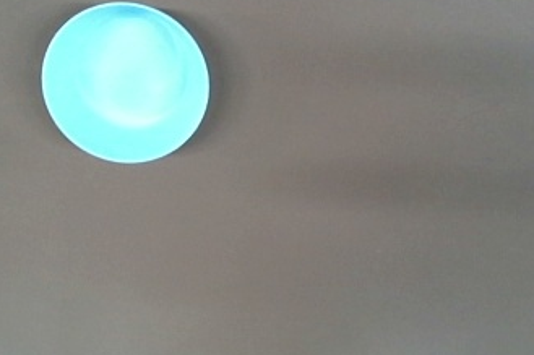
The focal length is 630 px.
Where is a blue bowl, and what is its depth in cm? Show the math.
Position in the image: (124, 76)
Opposite edges: (43, 82), (208, 82)
Span in the image = 208 - 43 = 165 px
True span: about 12.1 cm
Depth = focal length * true span / span in the image = 630 * 12.1 / 165 = 46.2 cm
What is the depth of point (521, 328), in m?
0.60
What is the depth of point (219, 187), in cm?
53.1
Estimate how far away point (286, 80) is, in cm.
49.6
